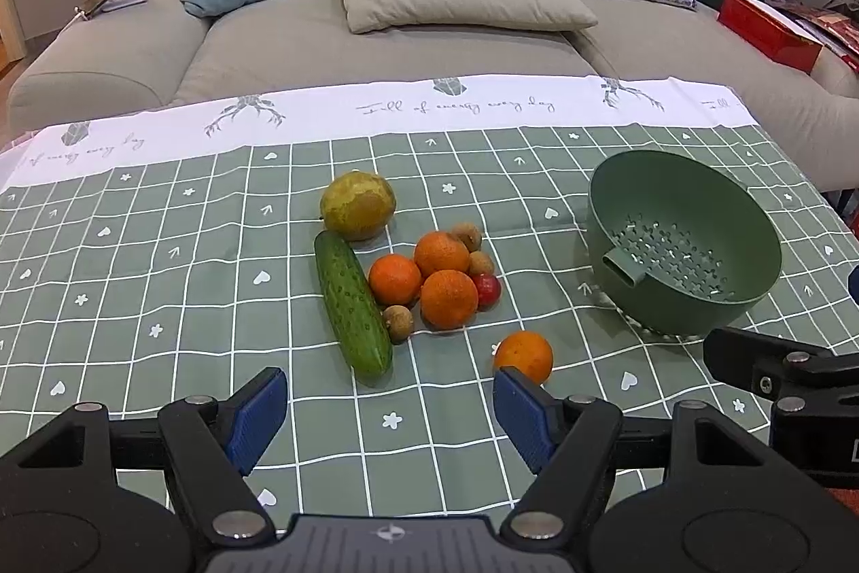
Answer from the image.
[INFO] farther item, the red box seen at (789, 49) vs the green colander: red box
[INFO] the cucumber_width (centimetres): 3.8
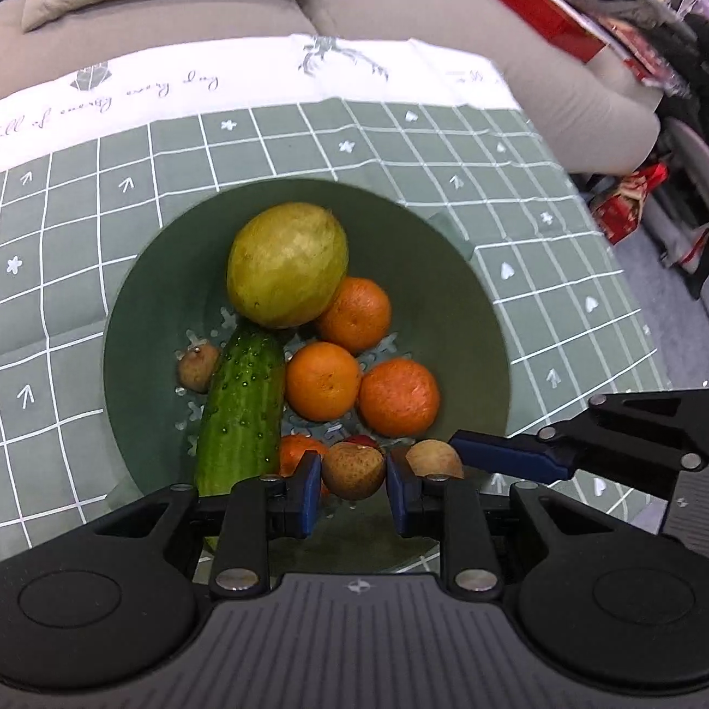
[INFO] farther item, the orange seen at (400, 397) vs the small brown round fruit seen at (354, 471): orange
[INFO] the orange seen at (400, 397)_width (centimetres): 4.7
